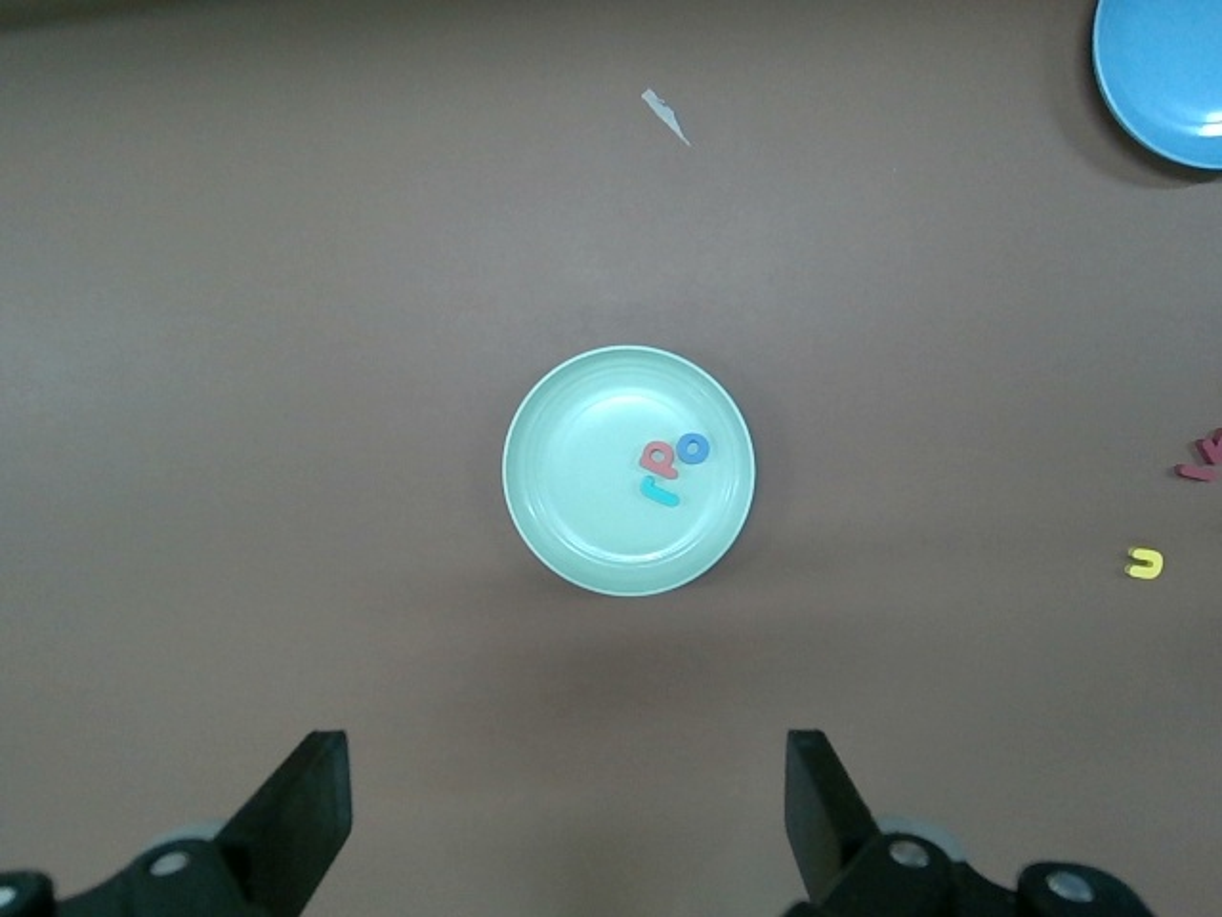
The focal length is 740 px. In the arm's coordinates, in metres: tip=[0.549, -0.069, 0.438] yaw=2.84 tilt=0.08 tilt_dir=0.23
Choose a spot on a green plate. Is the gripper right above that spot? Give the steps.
Green plate: at (631, 459)
Spot straight below the gripper: (642, 473)
Error right in the picture ~ -0.010 m
Error up in the picture ~ 0.012 m
Picture right, in the arm's axes = (cos(yaw), sin(yaw)) = (cos(2.84), sin(2.84)) = (-0.955, 0.297)
Picture up, in the arm's axes = (-sin(yaw), cos(yaw)) = (-0.297, -0.955)
Move = error right * picture right + error up * picture up = -0.010 * (-0.955, 0.297) + 0.012 * (-0.297, -0.955) = (0.006, -0.014) m
Goal = tip + move = (0.549, -0.069) + (0.006, -0.014) = (0.555, -0.083) m
Distance to move = sqrt(0.006**2 + (-0.014)**2) = 0.015 m
Lined up (within 0.02 m)? 0.015 < 0.02, so yes
